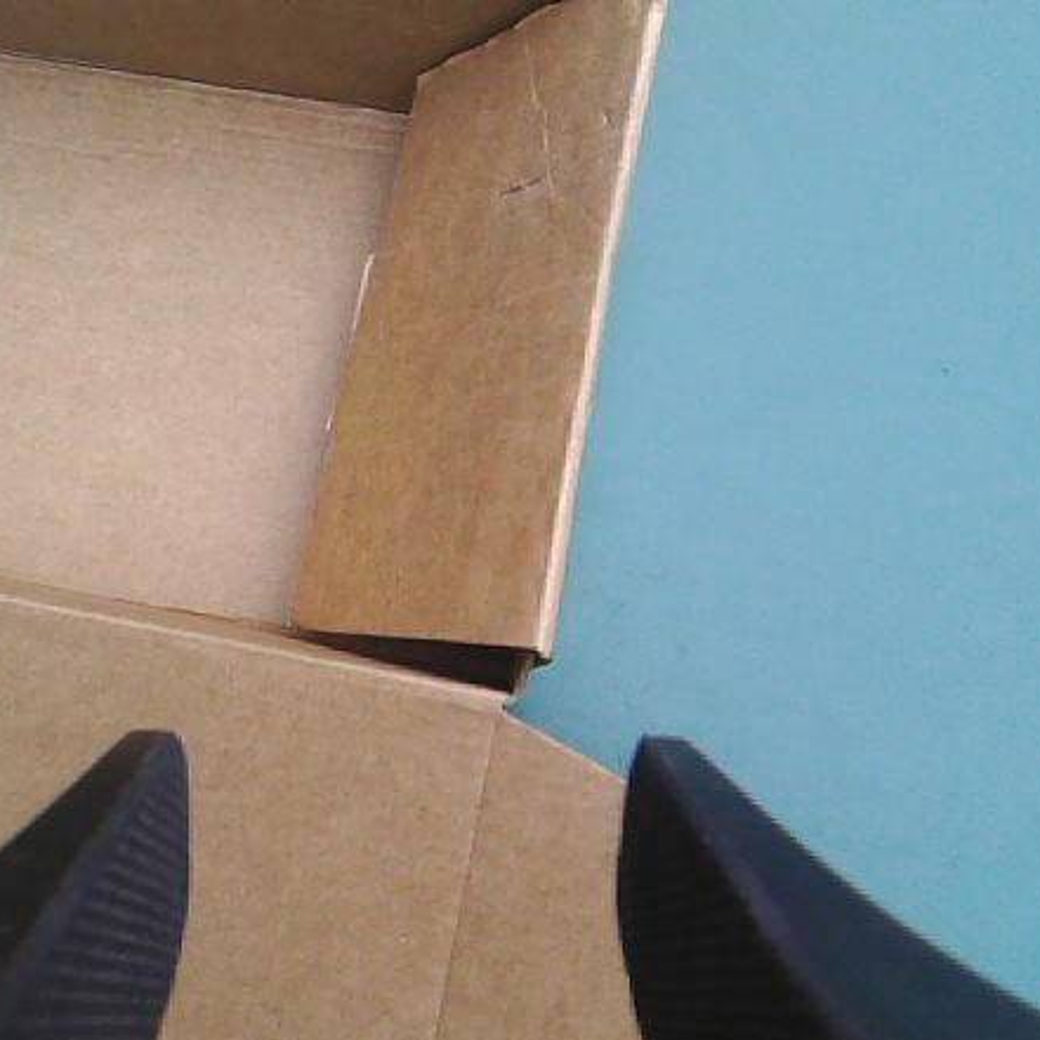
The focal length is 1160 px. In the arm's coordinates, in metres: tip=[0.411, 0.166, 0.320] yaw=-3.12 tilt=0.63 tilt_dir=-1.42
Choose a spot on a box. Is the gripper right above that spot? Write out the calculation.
Box: at (119, 359)
Going straight down, the gripper lands at: (461, 821)
Offset right in the image: about -0.109 m
Offset up in the image: about 0.139 m
Image right, in the arm's axes = (cos(yaw), sin(yaw)) = (cos(-3.12), sin(-3.12)) = (-1.000, -0.022)
Image up, in the arm's axes = (-sin(yaw), cos(yaw)) = (0.022, -1.000)
Move = offset right * image right + offset up * image up = -0.109 * (-1.000, -0.022) + 0.139 * (0.022, -1.000) = (0.112, -0.137) m
Goal = tip + move = (0.411, 0.166) + (0.112, -0.137) = (0.523, 0.029) m
Distance to move = sqrt(0.112^2 + (-0.137)^2) = 0.177 m
Lined up (within 0.02 m)? 0.177 >= 0.02, so no
